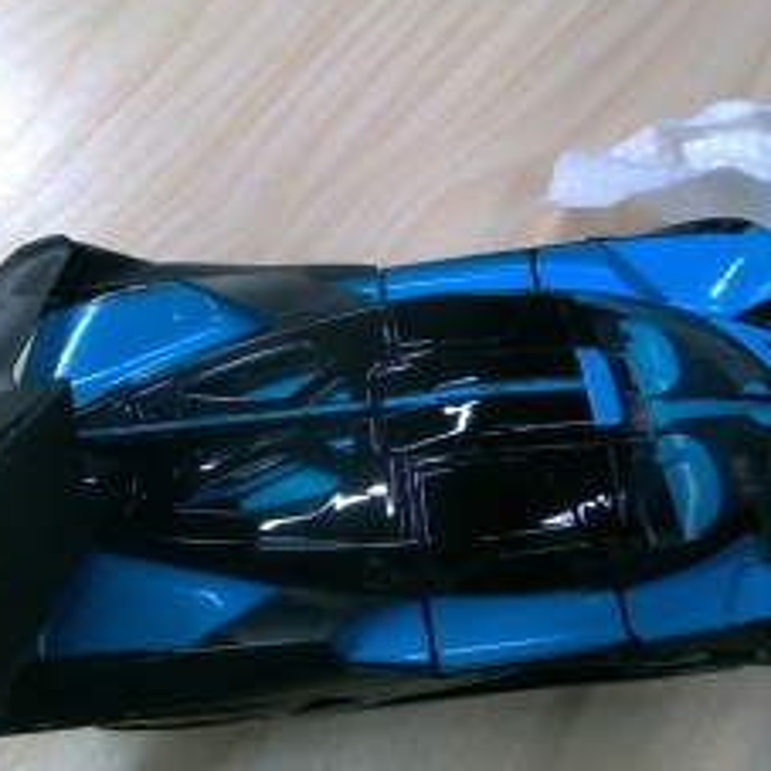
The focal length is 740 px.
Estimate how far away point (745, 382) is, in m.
0.10
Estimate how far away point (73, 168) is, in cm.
16.5
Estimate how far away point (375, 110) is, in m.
0.17
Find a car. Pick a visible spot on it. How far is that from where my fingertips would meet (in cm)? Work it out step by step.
Where the fingertips would meet: at (413, 412), depth: about 11.4 cm
Car: at (426, 456), depth: about 9.3 cm
Ahead = object depth - fingertip depth = 9.3 - 11.4 = -2.1 cm
Right of the fingertips: about 0.0 cm
Down from the fingertips: about 0.4 cm
Distance = sqrt(ahead^2 + right^2 + down^2) = sqrt((-2.1)^2 + 0.0^2 + 0.4^2) = 2.1 cm
